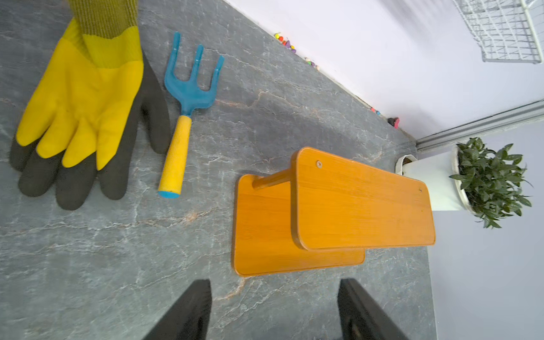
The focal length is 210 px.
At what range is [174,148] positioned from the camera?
0.874 ft

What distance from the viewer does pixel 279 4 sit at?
16.40 inches

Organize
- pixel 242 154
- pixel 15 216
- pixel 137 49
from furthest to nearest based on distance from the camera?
1. pixel 242 154
2. pixel 137 49
3. pixel 15 216

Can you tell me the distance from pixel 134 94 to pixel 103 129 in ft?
0.158

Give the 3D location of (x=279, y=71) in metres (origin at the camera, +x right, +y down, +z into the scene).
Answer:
(0.016, -0.186, 0.432)

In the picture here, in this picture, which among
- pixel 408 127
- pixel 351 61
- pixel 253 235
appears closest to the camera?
pixel 253 235

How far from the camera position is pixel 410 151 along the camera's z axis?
0.709 metres

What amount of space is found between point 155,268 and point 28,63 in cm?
24.1

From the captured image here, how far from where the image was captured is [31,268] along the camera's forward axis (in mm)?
194

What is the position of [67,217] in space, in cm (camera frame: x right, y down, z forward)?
(-20.4, 4.5, 21.3)

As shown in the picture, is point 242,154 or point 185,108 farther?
point 242,154

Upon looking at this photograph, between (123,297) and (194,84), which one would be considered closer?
(123,297)

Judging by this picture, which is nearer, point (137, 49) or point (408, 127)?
point (137, 49)

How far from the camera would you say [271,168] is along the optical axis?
1.210ft

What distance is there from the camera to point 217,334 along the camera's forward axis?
268mm

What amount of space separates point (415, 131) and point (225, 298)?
782 millimetres

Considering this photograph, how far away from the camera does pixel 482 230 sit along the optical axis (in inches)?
23.48

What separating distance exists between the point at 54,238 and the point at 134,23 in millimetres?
229

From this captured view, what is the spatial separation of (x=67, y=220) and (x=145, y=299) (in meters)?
0.110

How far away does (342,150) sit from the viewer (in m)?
0.495

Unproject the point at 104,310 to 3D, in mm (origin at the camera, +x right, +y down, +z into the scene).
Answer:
(-168, 132, 216)

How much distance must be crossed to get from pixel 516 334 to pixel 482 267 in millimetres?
139

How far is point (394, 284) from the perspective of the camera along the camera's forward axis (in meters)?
0.503
